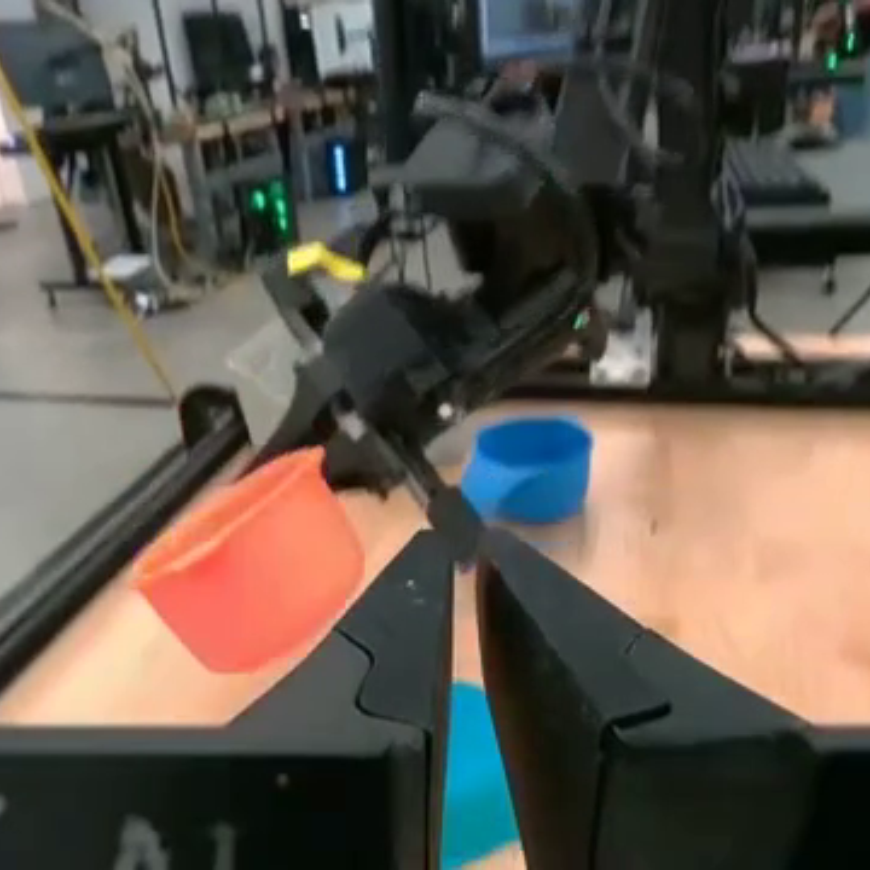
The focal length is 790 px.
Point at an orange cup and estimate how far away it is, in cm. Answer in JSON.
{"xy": [247, 571], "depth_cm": 28.3}
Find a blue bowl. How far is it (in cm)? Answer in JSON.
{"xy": [525, 472], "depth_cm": 48.9}
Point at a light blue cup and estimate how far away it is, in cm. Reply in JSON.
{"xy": [477, 801], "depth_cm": 30.3}
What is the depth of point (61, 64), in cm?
402.0
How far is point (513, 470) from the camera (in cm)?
49.1
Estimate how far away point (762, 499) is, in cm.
51.7
